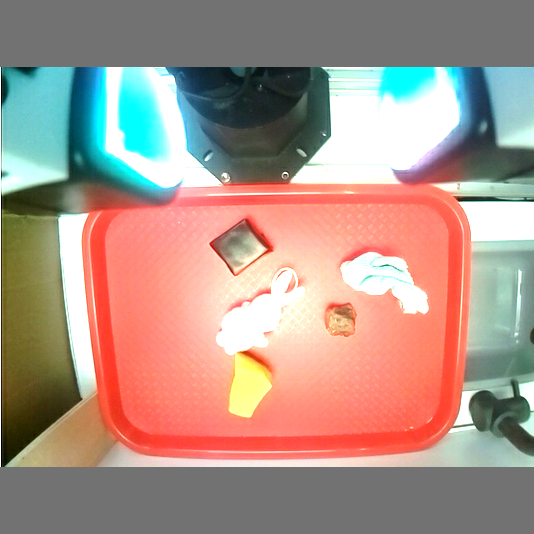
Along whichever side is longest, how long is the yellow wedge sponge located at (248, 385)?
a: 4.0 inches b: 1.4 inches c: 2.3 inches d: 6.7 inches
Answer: c
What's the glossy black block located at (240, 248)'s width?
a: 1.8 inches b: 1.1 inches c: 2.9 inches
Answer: a
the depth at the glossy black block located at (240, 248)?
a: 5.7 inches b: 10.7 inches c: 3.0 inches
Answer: b
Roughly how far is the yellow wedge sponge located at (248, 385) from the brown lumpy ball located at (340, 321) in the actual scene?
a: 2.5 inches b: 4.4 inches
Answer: b
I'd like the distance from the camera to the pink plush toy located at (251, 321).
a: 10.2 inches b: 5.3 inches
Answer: a
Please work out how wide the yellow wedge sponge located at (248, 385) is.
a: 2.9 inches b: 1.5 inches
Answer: b
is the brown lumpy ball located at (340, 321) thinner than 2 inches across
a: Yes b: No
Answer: a
